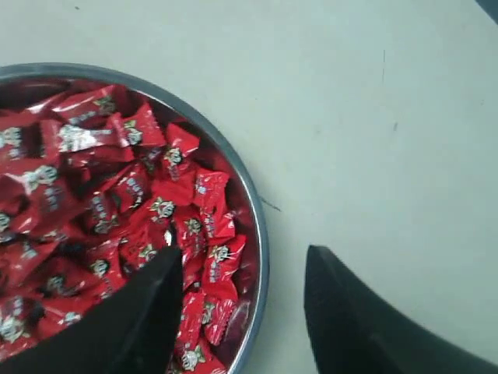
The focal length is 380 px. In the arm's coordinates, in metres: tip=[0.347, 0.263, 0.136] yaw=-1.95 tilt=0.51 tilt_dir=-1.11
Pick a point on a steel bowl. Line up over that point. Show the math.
Steel bowl: pixel (26, 83)
Going straight down, the gripper lands at: (166, 221)
Error right in the picture ≈ -0.080 m
Error up in the picture ≈ 0.078 m
Picture right, in the arm's axes = (cos(yaw), sin(yaw)) = (cos(-1.95), sin(-1.95)) = (-0.370, -0.929)
Picture up, in the arm's axes = (-sin(yaw), cos(yaw)) = (0.929, -0.370)
Move = error right × picture right + error up × picture up = -0.080 × (-0.370, -0.929) + 0.078 × (0.929, -0.370) = (0.102, 0.045) m
Target = tip + move = (0.347, 0.263) + (0.102, 0.045) = (0.449, 0.308) m
Distance to move = √(0.102² + 0.045²) = 0.111 m
Already lined up (within 0.02 m)? 0.111 ≥ 0.02, so no
